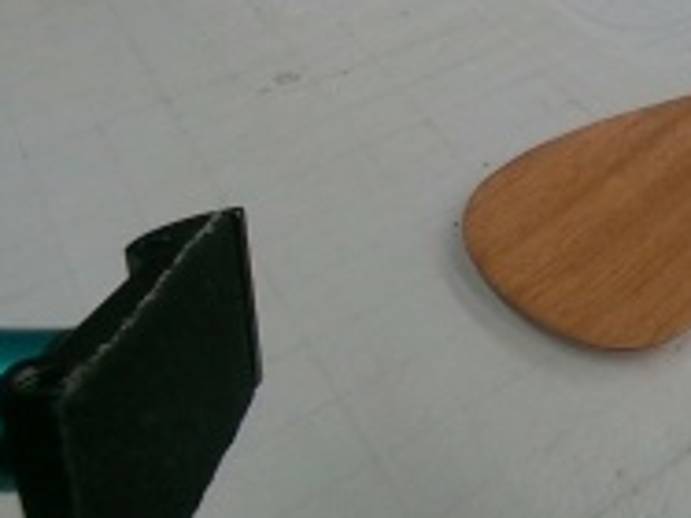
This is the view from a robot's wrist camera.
Question: Which object, the surface at column 533, row 227 or the surface at column 478, row 445, has more distance to the camera?
Answer: the surface at column 533, row 227

Question: Which one's further back, the surface at column 57, row 49 or the surface at column 500, row 412?
Answer: the surface at column 57, row 49

Question: Are the camera and the surface at column 593, row 149 less than 20 inches apart?
Answer: yes

Question: Camera-to-surface at column 456, row 479 range? No need to be exact.
Answer: 7 inches

Question: Does the surface at column 626, row 345 lie beyond 5 inches of the camera?
Answer: yes

